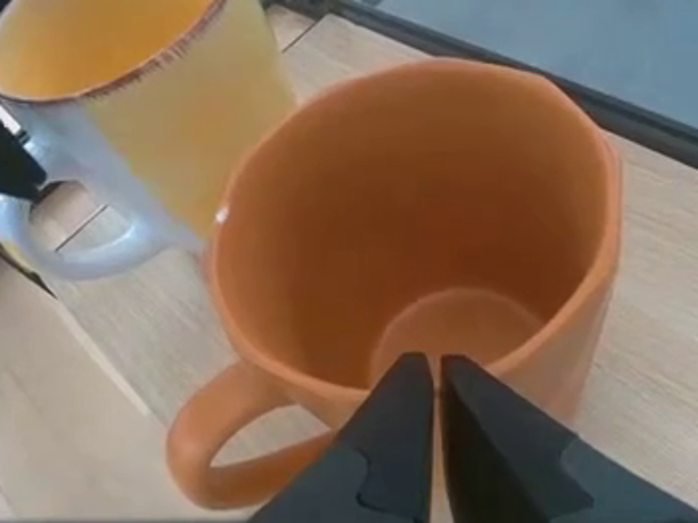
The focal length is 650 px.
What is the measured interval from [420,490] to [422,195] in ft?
0.448

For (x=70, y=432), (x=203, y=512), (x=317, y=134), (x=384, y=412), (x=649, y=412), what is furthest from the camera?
(x=70, y=432)

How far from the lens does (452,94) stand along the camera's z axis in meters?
0.163

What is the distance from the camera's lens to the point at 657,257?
0.723 feet

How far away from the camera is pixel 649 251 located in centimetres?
22.3

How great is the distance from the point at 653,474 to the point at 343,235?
115 millimetres

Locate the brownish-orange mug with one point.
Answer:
(416,219)

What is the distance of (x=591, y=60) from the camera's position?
5.183ft

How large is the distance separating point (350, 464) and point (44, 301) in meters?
0.501

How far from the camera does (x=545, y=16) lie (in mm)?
1730

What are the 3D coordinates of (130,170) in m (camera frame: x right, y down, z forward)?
(-0.067, -0.028, 0.205)

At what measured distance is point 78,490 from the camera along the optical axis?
409mm

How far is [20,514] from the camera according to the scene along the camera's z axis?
0.411 m

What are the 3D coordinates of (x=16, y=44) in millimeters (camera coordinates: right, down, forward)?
(-110, -72, 224)

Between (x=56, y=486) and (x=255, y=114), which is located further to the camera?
(x=56, y=486)

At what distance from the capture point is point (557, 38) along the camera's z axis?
1.665 metres

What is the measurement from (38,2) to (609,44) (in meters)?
1.623
